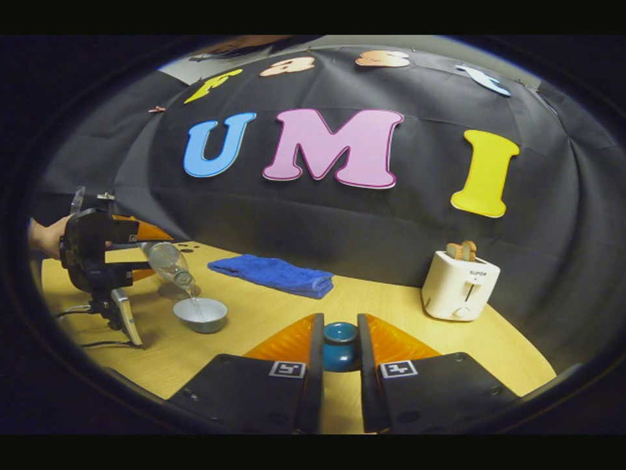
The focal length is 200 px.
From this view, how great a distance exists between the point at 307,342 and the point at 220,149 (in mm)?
755

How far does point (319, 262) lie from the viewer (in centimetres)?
59.1

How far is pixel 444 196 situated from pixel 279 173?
1.540 ft

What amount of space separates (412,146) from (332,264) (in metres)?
0.448

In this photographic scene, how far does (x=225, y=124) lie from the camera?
22.47 inches

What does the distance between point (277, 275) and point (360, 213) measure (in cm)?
29.0

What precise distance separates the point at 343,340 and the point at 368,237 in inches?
17.38

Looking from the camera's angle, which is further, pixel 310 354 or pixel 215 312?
pixel 215 312

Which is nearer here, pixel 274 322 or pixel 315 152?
pixel 274 322

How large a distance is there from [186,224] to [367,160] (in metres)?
0.757

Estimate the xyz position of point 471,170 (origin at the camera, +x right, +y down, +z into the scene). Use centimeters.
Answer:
(41.6, -21.9, 37.0)

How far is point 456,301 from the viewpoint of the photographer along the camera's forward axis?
0.283m

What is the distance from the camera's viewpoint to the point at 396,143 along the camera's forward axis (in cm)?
43.3

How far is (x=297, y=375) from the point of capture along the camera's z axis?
0.057m

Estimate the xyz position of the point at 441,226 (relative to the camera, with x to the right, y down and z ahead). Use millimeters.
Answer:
(338, -34, 442)

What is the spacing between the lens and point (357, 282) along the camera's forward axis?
1.751 ft

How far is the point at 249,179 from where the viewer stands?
59.8 cm

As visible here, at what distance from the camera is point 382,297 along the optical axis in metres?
0.437

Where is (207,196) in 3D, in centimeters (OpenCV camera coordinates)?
(-42.5, -17.9, 68.4)

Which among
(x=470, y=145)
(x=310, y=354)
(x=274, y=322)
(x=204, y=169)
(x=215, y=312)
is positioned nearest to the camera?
(x=310, y=354)

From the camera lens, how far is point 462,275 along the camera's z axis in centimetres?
27.5

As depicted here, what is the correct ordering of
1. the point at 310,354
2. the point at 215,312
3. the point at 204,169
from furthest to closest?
the point at 204,169 → the point at 215,312 → the point at 310,354

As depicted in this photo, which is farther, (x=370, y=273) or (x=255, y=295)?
(x=370, y=273)
